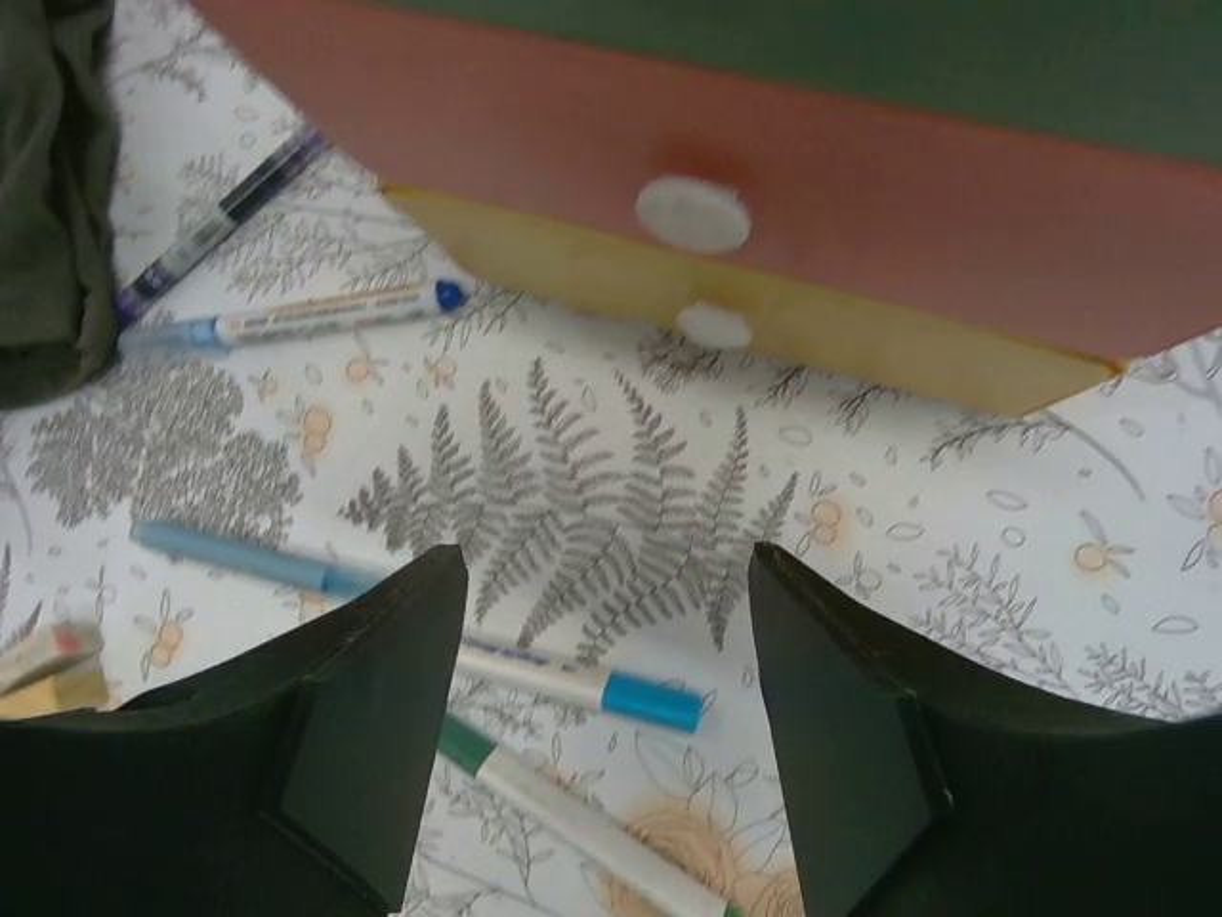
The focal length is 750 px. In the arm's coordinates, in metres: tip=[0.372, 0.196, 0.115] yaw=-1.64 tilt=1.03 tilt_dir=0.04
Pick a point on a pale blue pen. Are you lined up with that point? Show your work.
Pale blue pen: pixel (604, 688)
Where the gripper would land if lowered vertically: (662, 571)
Offset right in the image: about -0.018 m
Offset up in the image: about -0.036 m
Image right, in the arm's axes = (cos(yaw), sin(yaw)) = (cos(-1.64), sin(-1.64)) = (-0.069, -0.998)
Image up, in the arm's axes = (-sin(yaw), cos(yaw)) = (0.998, -0.069)
Move = offset right * image right + offset up * image up = -0.018 * (-0.069, -0.998) + (-0.036) * (0.998, -0.069) = (-0.035, 0.020) m
New position = tip + move = (0.372, 0.196) + (-0.035, 0.020) = (0.337, 0.216) m
Distance to move = sqrt((-0.035)^2 + 0.020^2) = 0.040 m
Lined up (within 0.02 m)? 0.040 >= 0.02, so no
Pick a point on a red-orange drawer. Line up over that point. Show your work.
Red-orange drawer: pixel (1072, 247)
Where the gripper would land if lowered vertically: (662, 571)
Offset right in the image: about 0.080 m
Offset up in the image: about 0.049 m
Image right, in the arm's axes = (cos(yaw), sin(yaw)) = (cos(-1.64), sin(-1.64)) = (-0.069, -0.998)
Image up, in the arm's axes = (-sin(yaw), cos(yaw)) = (0.998, -0.069)
Move = offset right * image right + offset up * image up = 0.080 * (-0.069, -0.998) + 0.049 * (0.998, -0.069) = (0.043, -0.083) m
New position = tip + move = (0.372, 0.196) + (0.043, -0.083) = (0.415, 0.113) m
Distance to move = sqrt(0.043^2 + (-0.083)^2) = 0.093 m
Lined up already (within 0.02 m)? 0.093 >= 0.02, so no
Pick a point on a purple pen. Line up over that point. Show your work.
Purple pen: pixel (298, 151)
Where the gripper would land if lowered vertically: (662, 571)
Offset right in the image: about -0.135 m
Offset up in the image: about 0.156 m
Image right, in the arm's axes = (cos(yaw), sin(yaw)) = (cos(-1.64), sin(-1.64)) = (-0.069, -0.998)
Image up, in the arm's axes = (-sin(yaw), cos(yaw)) = (0.998, -0.069)
Move = offset right * image right + offset up * image up = -0.135 * (-0.069, -0.998) + 0.156 * (0.998, -0.069) = (0.165, 0.124) m
New position = tip + move = (0.372, 0.196) + (0.165, 0.124) = (0.537, 0.320) m
Distance to move = sqrt(0.165^2 + 0.124^2) = 0.206 m
Lined up already (within 0.02 m)? 0.206 >= 0.02, so no
